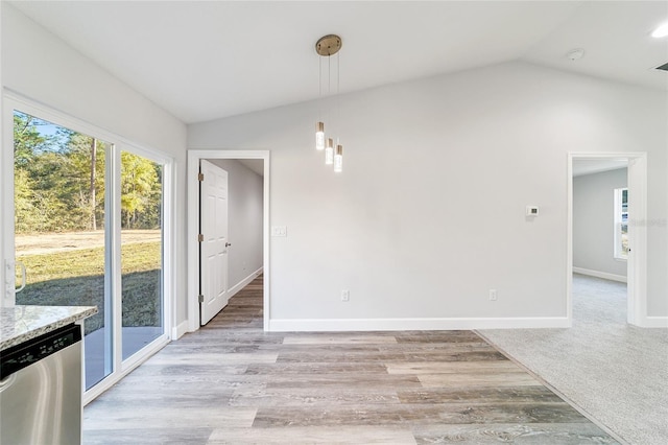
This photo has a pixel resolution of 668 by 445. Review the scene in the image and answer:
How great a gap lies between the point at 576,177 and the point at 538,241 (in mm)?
5154

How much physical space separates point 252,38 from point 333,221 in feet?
6.19

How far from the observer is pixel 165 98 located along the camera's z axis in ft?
8.16

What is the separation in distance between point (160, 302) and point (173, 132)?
1.84 meters

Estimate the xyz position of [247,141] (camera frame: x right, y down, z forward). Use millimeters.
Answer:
(-1004, -944, 3096)

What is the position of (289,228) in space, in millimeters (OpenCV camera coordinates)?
(-522, 68, 3121)

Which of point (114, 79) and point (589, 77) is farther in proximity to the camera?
point (589, 77)

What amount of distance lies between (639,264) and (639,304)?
478 millimetres

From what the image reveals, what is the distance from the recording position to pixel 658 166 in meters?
3.20

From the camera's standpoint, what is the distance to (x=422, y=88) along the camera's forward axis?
3154 millimetres

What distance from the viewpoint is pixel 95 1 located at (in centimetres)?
148

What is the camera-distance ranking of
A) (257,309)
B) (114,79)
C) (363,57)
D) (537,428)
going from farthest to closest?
(257,309) > (363,57) > (114,79) > (537,428)

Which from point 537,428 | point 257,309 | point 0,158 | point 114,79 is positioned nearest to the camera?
point 0,158

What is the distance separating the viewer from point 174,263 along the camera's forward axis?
2906 millimetres

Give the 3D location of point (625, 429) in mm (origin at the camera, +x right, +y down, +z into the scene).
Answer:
(1828, 1298, 1663)

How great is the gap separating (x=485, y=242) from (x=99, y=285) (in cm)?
381

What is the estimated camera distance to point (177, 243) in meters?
2.96

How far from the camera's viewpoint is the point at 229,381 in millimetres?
2146

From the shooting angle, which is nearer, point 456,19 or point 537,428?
point 537,428

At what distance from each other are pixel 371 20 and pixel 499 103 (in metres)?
2.03

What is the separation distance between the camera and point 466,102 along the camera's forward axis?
10.4 feet

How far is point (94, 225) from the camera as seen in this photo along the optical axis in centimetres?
200

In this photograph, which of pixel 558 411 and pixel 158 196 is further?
pixel 158 196
